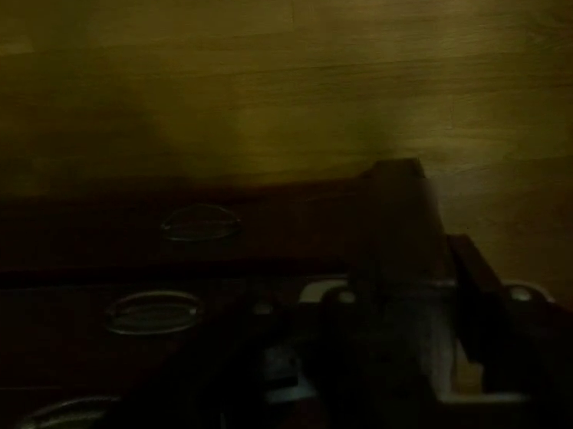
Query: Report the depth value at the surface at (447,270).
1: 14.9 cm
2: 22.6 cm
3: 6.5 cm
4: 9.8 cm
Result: 1
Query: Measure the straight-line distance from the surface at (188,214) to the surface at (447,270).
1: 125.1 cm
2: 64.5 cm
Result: 2
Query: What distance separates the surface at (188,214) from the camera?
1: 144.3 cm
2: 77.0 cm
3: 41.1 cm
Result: 2
